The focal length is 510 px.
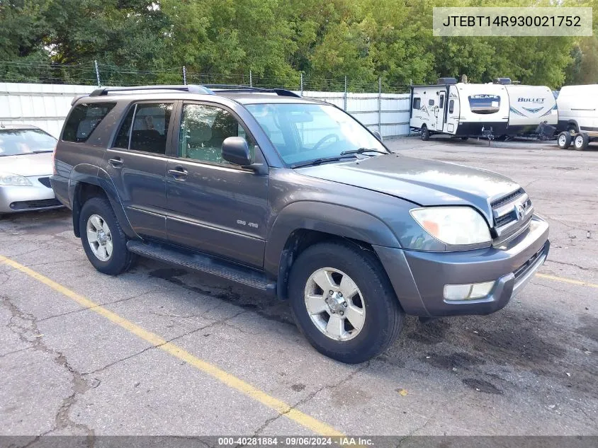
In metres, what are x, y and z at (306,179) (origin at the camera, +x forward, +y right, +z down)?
(3.59, 0.05, -0.32)

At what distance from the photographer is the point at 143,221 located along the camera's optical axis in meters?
4.77

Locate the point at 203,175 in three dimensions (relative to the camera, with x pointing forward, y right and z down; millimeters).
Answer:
(4165, -786, -397)

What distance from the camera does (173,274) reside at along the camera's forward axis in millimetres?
5434

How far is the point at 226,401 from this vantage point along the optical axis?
123 inches

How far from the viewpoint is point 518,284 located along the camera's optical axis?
11.1ft

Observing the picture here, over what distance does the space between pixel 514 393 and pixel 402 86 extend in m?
29.9

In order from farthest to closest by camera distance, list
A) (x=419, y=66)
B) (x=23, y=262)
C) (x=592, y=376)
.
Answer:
1. (x=419, y=66)
2. (x=23, y=262)
3. (x=592, y=376)

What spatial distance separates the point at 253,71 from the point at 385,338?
21.3m

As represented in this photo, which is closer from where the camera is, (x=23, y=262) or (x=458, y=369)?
(x=458, y=369)

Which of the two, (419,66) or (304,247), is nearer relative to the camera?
(304,247)

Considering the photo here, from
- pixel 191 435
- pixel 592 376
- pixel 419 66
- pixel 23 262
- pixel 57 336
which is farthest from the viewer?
pixel 419 66

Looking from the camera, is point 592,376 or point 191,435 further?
point 592,376

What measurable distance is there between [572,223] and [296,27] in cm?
2306

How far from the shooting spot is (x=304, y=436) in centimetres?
279

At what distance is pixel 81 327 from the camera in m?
4.15

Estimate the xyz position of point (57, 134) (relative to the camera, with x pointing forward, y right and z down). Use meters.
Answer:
(13.71, -6.56, -2.44)

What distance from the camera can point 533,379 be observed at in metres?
3.31

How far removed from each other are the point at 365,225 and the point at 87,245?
3557mm

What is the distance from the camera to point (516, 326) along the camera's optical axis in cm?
408

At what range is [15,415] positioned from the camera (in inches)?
118

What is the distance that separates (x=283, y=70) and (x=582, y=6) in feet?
92.3

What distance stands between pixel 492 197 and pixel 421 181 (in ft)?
1.56
